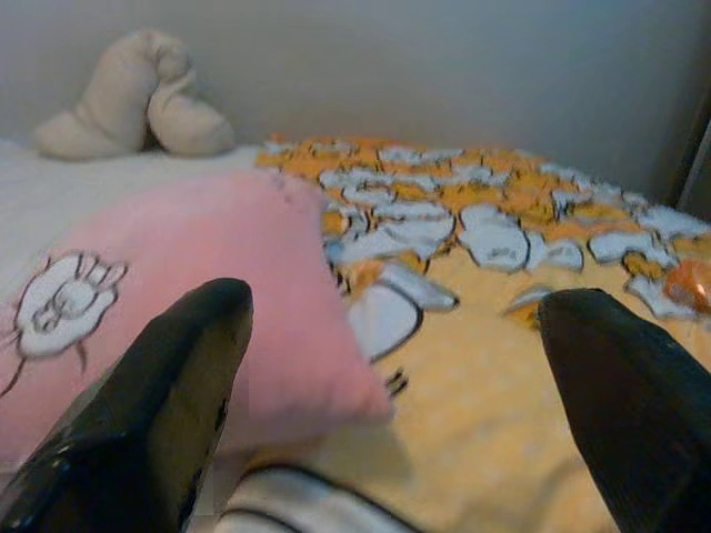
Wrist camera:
Would point column 622, row 510 be more than 12 centimeters from the camera in this shot? (yes/no) no
At what distance from the camera does point column 90, row 359 appear? approx. 25.7 centimeters
Which one's further back, point column 533, row 164 or point column 269, row 369? point column 533, row 164
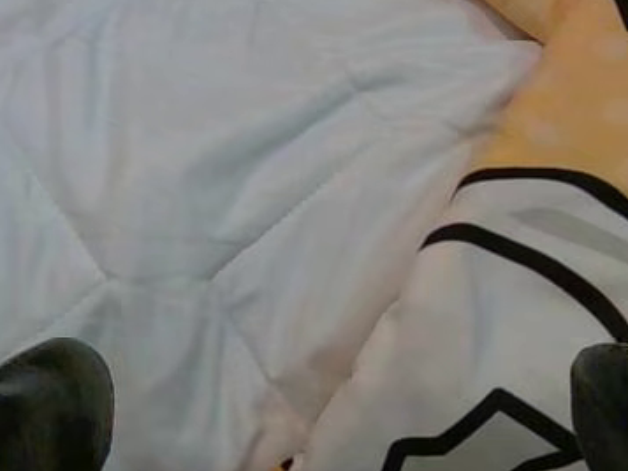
Would point column 254, row 355 be more than 30 centimeters from the camera in this shot? (yes/no) no
At what distance from the camera does point column 240, row 67 appear? approx. 26.9 centimeters
Which one's further back, point column 556, row 108 or point column 465, row 34? point column 465, row 34
